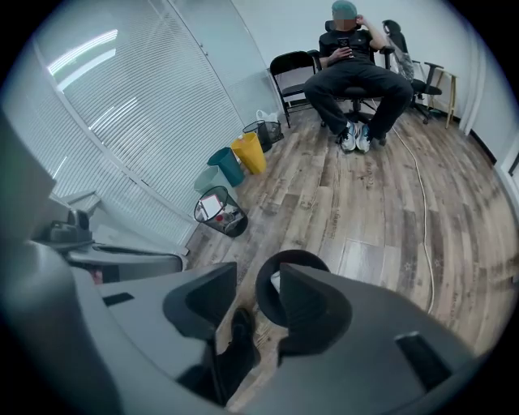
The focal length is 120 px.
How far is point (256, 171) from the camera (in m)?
0.973
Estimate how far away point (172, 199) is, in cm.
74.7
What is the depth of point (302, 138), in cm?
104.5
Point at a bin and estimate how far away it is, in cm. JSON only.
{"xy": [247, 149], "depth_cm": 80.0}
